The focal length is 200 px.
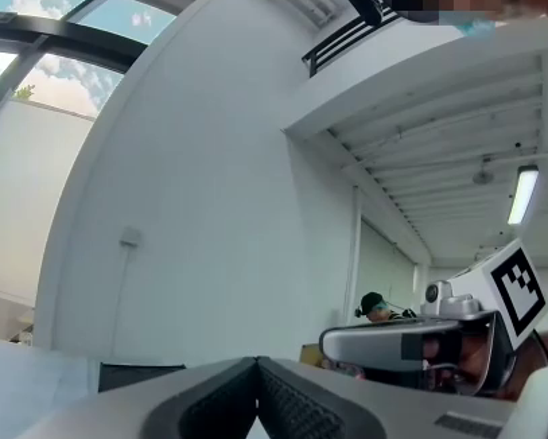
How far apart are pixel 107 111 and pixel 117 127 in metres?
0.117

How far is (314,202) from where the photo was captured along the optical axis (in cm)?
187.3

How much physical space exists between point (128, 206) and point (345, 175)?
2.177 m

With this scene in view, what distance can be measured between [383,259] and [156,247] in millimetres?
3397

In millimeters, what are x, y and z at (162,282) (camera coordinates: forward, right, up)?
(917, -579, -311)

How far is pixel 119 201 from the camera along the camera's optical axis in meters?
0.857

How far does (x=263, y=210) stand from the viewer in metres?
1.453

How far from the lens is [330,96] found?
1.427 meters

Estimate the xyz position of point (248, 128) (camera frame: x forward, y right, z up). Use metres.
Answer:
(1.506, -0.180, 0.689)

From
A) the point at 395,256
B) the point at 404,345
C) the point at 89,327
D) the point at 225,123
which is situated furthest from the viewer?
the point at 395,256

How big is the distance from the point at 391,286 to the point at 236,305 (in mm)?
3356

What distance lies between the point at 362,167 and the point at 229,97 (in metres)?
1.772

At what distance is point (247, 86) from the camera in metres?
1.582

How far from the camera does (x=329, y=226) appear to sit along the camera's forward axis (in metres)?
1.969

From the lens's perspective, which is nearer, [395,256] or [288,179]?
[288,179]

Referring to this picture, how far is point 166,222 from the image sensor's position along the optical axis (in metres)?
0.998

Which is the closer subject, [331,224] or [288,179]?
[288,179]

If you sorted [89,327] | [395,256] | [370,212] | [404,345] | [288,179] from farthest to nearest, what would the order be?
[395,256] → [370,212] → [288,179] → [89,327] → [404,345]

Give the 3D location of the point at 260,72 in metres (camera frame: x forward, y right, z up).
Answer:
(1.735, -0.093, 1.366)

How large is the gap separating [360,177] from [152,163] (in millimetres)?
2179

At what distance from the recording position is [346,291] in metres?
2.048

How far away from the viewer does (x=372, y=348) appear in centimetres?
11.9

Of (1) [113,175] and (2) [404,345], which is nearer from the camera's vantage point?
(2) [404,345]
